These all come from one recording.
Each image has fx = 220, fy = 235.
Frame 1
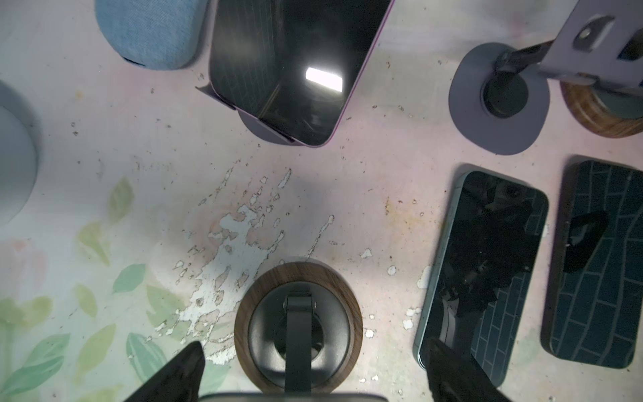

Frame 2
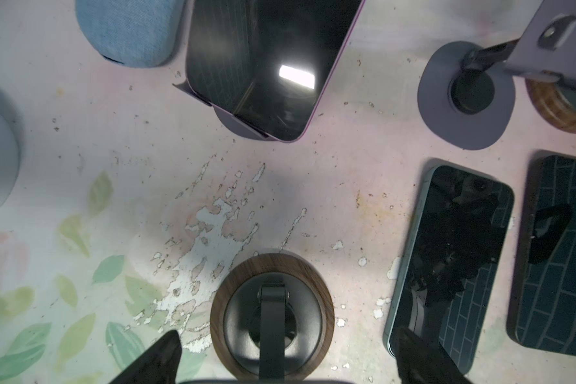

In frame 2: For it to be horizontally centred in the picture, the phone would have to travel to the left.
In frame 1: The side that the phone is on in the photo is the right.
